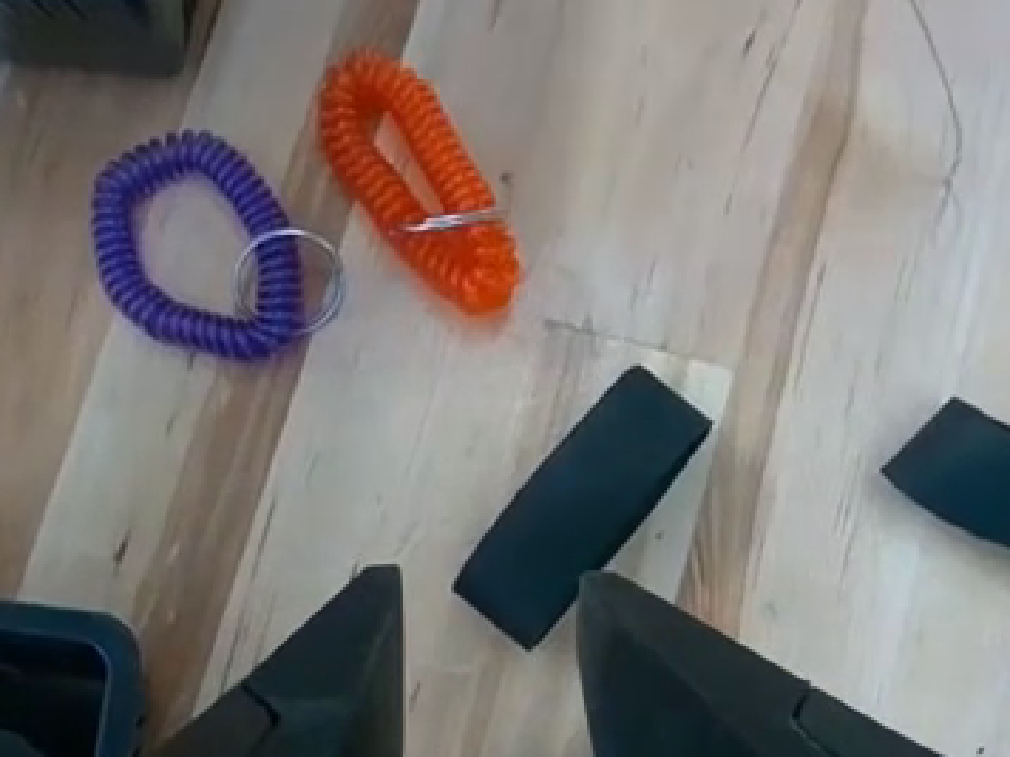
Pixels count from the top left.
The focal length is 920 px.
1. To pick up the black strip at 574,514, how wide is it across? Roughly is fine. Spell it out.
One inch.
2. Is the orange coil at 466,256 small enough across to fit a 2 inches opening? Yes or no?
Yes.
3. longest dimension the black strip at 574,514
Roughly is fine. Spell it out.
Two inches.
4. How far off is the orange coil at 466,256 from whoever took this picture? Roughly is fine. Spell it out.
Seven inches.
